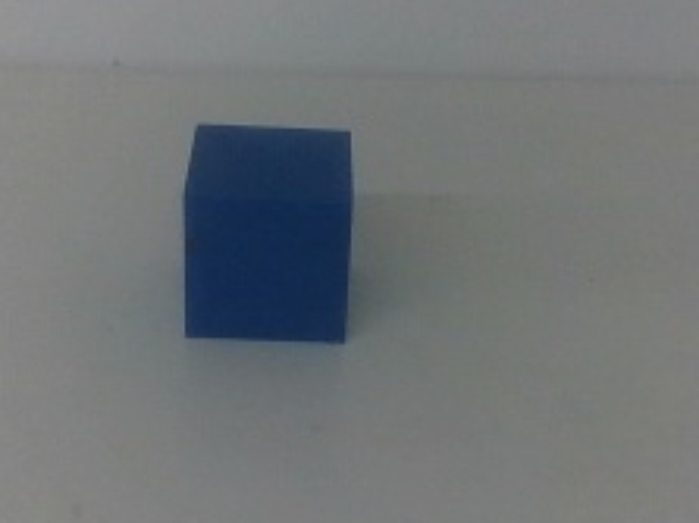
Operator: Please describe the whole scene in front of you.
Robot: A single plain blue cube sits on a pale, mostly bare surface, a little left of the middle of my view. The lighting is dim, and a soft shadow falls to the right of the cube. A lighter band, possibly a wall, runs along the top of the view.
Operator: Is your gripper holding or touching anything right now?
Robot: Nothing that I can see
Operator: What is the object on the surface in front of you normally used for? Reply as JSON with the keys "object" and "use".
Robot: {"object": "blue cube", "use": "stacking, building or sorting, like a toy block"}
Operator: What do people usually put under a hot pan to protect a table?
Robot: A trivet
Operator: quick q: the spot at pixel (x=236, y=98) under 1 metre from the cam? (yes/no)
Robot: yes
